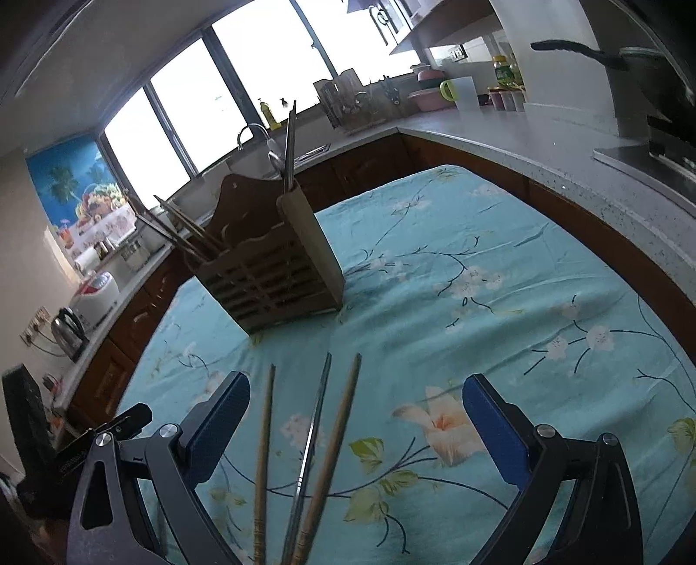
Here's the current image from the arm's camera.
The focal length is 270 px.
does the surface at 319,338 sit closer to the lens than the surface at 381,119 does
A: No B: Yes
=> B
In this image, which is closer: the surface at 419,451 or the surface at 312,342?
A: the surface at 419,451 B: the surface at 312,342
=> A
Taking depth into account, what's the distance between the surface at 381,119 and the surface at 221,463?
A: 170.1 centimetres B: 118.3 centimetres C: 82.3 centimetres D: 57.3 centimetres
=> A
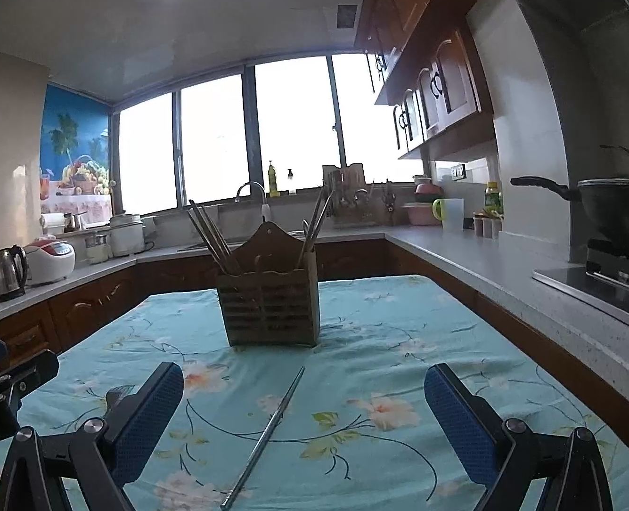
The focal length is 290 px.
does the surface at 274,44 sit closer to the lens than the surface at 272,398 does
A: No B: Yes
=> A
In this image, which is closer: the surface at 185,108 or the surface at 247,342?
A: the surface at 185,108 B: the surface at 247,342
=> B
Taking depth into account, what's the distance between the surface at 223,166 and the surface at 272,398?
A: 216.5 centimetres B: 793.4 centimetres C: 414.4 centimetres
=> A
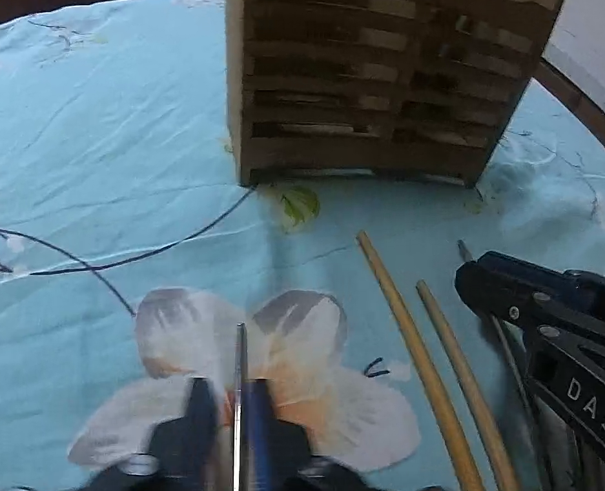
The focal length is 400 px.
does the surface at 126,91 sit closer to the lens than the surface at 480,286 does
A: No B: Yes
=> A
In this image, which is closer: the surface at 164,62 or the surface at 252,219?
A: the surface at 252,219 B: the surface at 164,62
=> A
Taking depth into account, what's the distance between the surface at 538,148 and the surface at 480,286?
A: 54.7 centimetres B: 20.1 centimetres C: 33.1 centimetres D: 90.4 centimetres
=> B
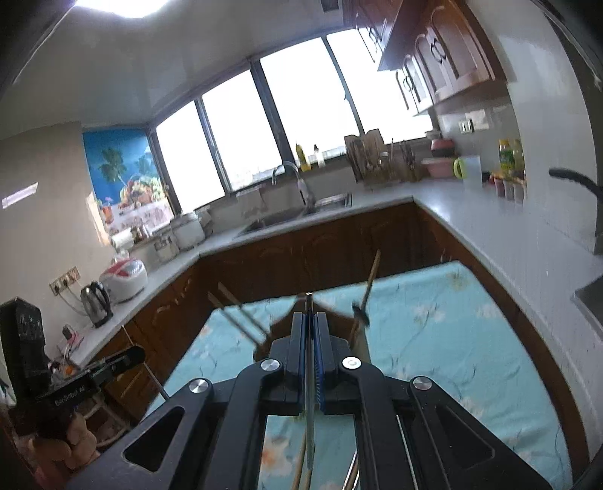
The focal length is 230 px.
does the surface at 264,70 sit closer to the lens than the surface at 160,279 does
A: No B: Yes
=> A
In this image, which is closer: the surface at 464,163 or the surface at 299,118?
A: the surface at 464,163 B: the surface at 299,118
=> A
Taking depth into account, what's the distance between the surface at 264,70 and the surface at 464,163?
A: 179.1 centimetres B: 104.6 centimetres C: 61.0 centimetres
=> A
